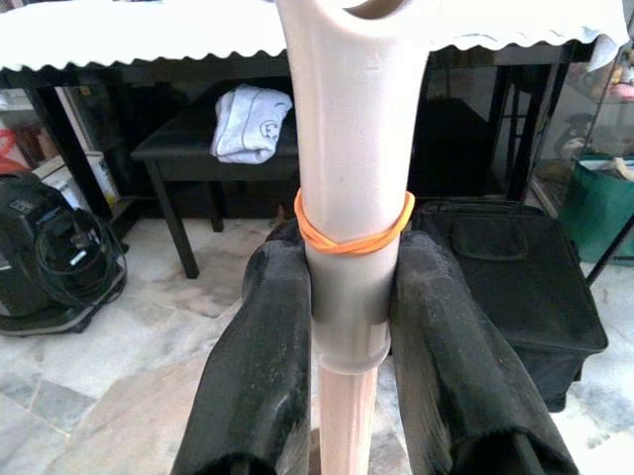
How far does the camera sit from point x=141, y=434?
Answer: approx. 89.5 cm
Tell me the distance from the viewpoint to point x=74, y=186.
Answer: approx. 133.3 cm
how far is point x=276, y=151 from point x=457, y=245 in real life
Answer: approx. 49.3 cm
